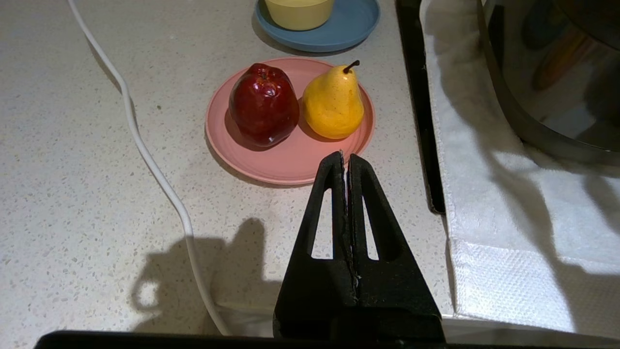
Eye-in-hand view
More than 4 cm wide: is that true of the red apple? yes
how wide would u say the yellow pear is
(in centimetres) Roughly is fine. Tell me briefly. The yellow pear: about 6 cm.
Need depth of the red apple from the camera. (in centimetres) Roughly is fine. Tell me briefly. Depth: 29 cm.
